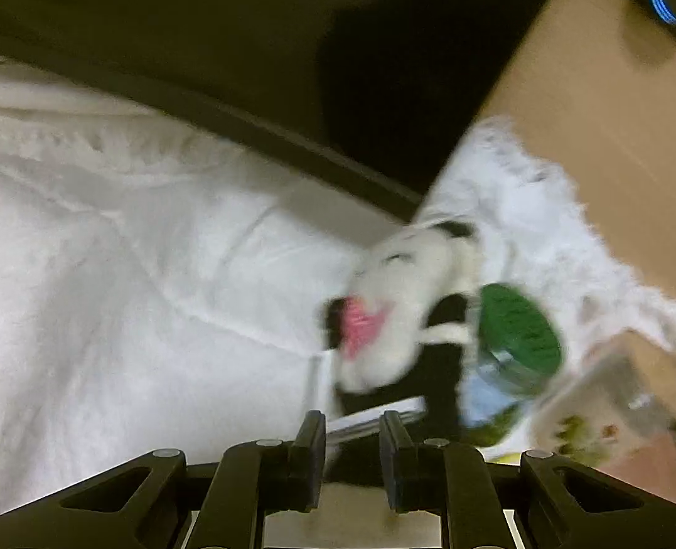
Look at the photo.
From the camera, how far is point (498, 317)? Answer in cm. Approx. 23.7 centimetres
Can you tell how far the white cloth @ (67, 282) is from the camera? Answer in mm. Approx. 183 millimetres
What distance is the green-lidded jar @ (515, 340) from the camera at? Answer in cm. Approx. 23.0 centimetres
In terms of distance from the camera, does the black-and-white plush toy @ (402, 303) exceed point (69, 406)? Yes
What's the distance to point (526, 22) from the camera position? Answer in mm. Approx. 190 millimetres
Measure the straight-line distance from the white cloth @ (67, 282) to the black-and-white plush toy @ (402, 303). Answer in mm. Approx. 158 millimetres
